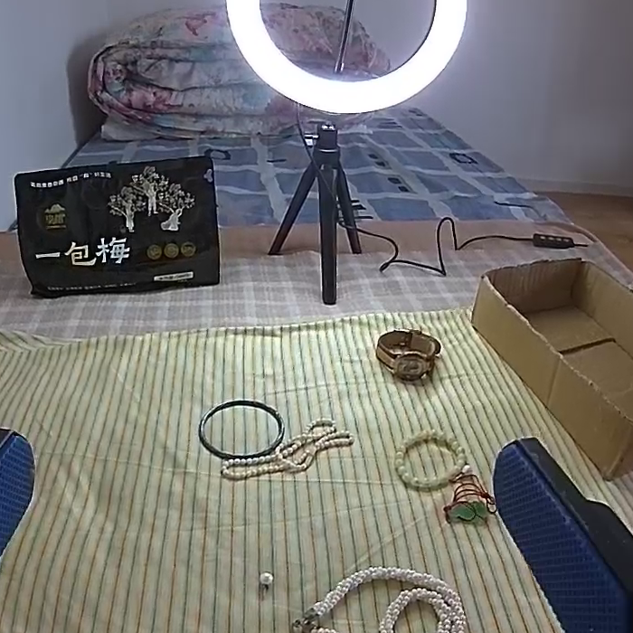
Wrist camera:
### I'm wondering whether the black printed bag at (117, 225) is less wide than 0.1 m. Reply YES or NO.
NO

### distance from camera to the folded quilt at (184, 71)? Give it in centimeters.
That's 125.4 cm.

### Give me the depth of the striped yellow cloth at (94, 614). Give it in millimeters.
About 292 mm.

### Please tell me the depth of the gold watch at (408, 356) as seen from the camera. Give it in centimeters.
The gold watch at (408, 356) sits about 50.2 cm away.

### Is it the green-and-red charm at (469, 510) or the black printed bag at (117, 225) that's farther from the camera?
That would be the black printed bag.

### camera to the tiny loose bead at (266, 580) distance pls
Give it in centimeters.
Somewhere near 32.2 cm.

